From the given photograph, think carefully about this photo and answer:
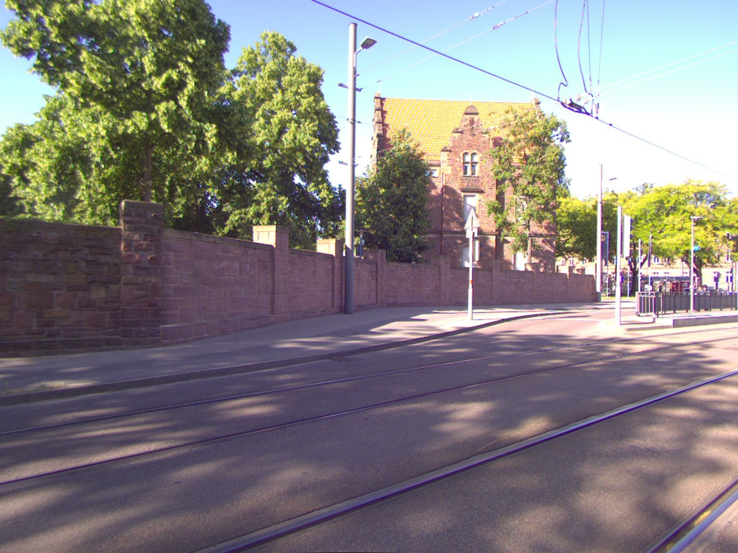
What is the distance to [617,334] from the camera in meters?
13.5

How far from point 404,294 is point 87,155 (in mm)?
14466

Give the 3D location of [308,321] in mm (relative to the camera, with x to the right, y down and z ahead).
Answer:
(-1738, 1249, 13022)

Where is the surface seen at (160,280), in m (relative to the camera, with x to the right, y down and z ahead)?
(-4.22, 0.09, 9.06)

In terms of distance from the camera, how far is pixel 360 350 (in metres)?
9.81

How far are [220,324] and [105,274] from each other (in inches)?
113

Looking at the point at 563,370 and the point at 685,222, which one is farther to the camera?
the point at 685,222

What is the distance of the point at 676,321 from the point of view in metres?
17.8

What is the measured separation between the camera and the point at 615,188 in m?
61.2

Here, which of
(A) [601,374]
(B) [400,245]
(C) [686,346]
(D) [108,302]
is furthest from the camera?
(B) [400,245]

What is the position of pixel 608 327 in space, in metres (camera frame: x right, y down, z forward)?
(7.88, 1.61, 15.22)

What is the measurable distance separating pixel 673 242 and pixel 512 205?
1727 centimetres

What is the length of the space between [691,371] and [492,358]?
3278 mm

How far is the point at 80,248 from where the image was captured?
823cm

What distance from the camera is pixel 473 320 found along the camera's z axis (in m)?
16.2

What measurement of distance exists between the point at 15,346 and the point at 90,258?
1868 mm

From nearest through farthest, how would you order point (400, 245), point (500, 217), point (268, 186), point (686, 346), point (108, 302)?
point (108, 302)
point (686, 346)
point (400, 245)
point (268, 186)
point (500, 217)

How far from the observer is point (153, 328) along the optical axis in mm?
8873

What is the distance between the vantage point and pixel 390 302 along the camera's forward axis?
2197 centimetres

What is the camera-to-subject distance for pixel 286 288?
541 inches

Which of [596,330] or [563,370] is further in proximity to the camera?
[596,330]

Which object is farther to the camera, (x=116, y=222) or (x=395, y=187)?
(x=395, y=187)

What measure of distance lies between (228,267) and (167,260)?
2025mm
